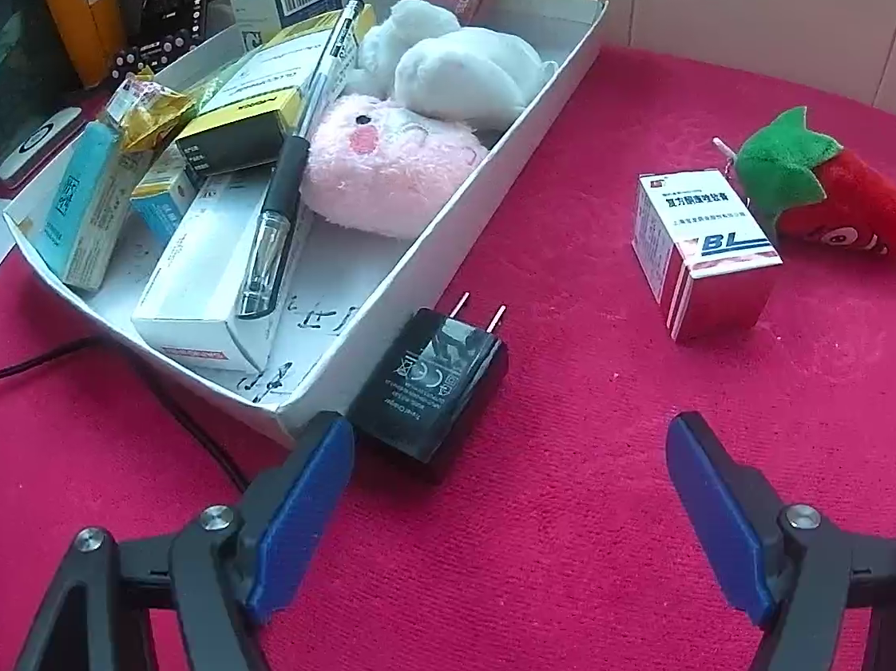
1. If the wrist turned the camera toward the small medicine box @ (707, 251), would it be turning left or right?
right
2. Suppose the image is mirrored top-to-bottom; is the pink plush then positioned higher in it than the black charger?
no
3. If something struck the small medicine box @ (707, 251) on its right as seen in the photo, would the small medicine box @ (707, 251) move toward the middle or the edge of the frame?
the middle
